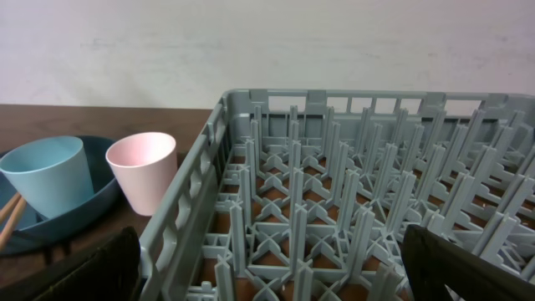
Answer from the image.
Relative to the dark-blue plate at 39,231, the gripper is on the right.
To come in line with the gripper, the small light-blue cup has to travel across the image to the right.
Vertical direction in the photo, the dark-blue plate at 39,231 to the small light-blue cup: up.
